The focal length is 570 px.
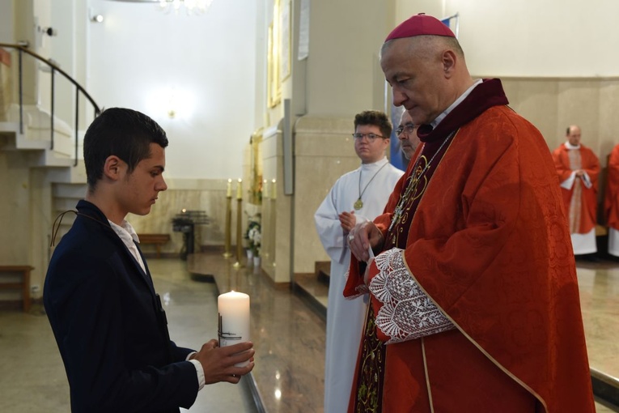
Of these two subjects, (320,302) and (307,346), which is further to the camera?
(320,302)

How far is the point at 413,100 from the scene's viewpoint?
1.52 metres

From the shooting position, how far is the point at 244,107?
12359 mm

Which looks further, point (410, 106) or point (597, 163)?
point (597, 163)

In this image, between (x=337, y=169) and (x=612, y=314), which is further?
(x=337, y=169)

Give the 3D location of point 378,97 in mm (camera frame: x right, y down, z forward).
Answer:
(762, -1206, 6305)

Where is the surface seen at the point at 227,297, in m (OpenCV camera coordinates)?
(-0.19, 0.21, 1.34)

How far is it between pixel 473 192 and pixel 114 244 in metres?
0.85

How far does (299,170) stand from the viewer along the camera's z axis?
6.93m

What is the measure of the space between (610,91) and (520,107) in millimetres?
1226

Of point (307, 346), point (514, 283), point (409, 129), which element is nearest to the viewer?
point (514, 283)

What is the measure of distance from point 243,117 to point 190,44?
1875mm

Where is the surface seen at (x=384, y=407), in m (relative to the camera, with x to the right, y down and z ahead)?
(0.20, 0.53, 1.49)

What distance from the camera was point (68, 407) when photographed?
13.0 feet

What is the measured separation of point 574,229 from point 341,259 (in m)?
5.52

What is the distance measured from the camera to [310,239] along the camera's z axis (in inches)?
276

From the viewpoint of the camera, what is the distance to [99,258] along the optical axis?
3.97 ft

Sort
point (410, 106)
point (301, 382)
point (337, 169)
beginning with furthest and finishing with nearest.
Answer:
point (337, 169) > point (301, 382) > point (410, 106)

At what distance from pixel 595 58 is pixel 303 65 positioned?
432 centimetres

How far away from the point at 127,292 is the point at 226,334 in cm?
25

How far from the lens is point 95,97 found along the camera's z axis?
38.6ft

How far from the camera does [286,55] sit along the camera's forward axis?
8.05 m

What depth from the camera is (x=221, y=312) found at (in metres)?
1.33
